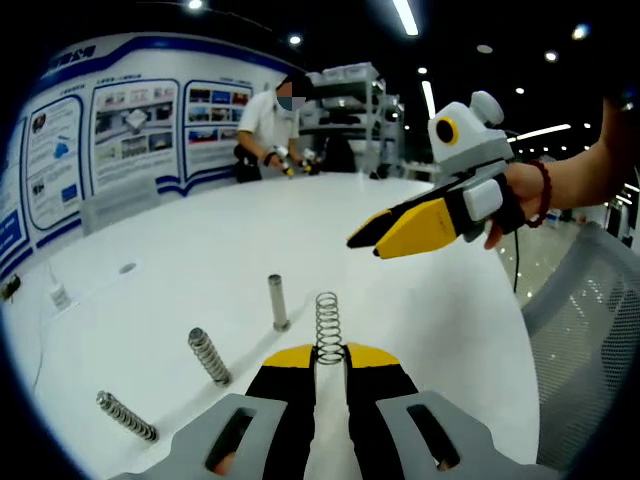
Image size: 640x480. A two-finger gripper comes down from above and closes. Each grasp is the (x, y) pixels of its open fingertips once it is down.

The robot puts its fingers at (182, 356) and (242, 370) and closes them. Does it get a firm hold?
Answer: Yes

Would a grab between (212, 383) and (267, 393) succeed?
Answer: No

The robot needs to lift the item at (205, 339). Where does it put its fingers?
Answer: [[190, 371], [231, 349]]

